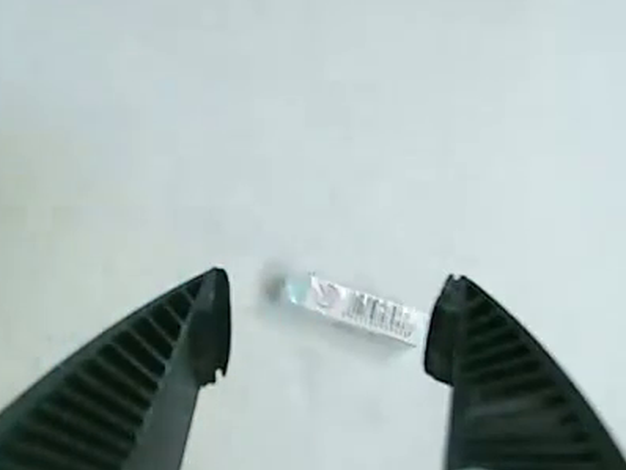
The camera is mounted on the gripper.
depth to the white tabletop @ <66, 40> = 32 cm
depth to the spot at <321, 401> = 30 cm
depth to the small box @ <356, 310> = 29 cm
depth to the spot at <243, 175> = 32 cm
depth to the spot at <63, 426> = 9 cm
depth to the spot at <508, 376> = 11 cm
